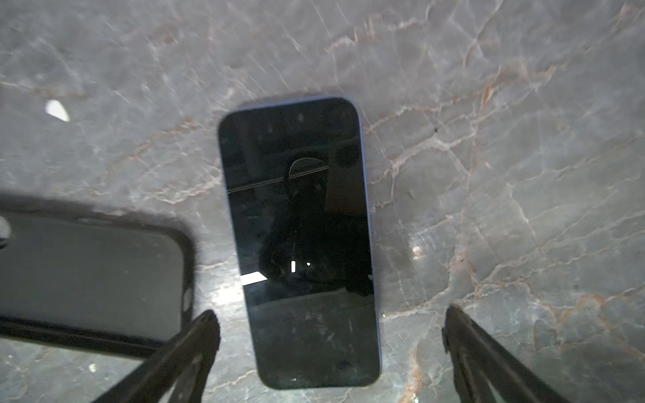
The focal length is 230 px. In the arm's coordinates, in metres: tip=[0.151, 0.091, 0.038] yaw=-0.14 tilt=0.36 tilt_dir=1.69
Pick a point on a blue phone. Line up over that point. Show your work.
Blue phone: at (300, 244)
Spot straight below the gripper: (332, 289)
Gap right in the image ≈ -0.016 m
Gap up in the image ≈ 0.023 m
Image right, in the arm's axes = (cos(yaw), sin(yaw)) = (cos(-0.14), sin(-0.14)) = (0.990, -0.140)
Image up, in the arm's axes = (-sin(yaw), cos(yaw)) = (0.140, 0.990)
Move = gap right * image right + gap up * image up = -0.016 * (0.990, -0.140) + 0.023 * (0.140, 0.990) = (-0.013, 0.025) m
Goal = tip + move = (0.151, 0.091) + (-0.013, 0.025) = (0.138, 0.116) m
Length of the move = sqrt((-0.013)^2 + 0.025^2) = 0.028 m
Already lined up (within 0.02 m)? 0.028 >= 0.02, so no
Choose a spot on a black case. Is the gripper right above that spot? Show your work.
Black case: at (91, 279)
Spot straight below the gripper: (332, 289)
Gap right in the image ≈ -0.141 m
Gap up in the image ≈ -0.002 m
Image right, in the arm's axes = (cos(yaw), sin(yaw)) = (cos(-0.14), sin(-0.14)) = (0.990, -0.140)
Image up, in the arm's axes = (-sin(yaw), cos(yaw)) = (0.140, 0.990)
Move = gap right * image right + gap up * image up = -0.141 * (0.990, -0.140) + (-0.002) * (0.140, 0.990) = (-0.140, 0.018) m
Goal = tip + move = (0.151, 0.091) + (-0.140, 0.018) = (0.011, 0.109) m
Length of the move = sqrt((-0.140)^2 + 0.018^2) = 0.141 m
Lined up (within 0.02 m)? 0.141 >= 0.02, so no
